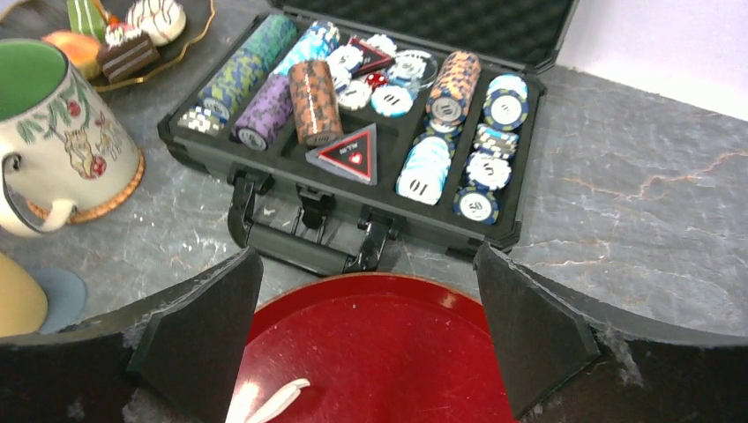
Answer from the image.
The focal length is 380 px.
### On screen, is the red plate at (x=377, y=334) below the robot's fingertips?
Yes.

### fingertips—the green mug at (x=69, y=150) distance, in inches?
My estimate: 11.4 inches.

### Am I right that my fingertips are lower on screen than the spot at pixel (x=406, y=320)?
No.

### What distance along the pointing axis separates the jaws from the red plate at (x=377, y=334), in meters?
Roughly 0.034 meters.

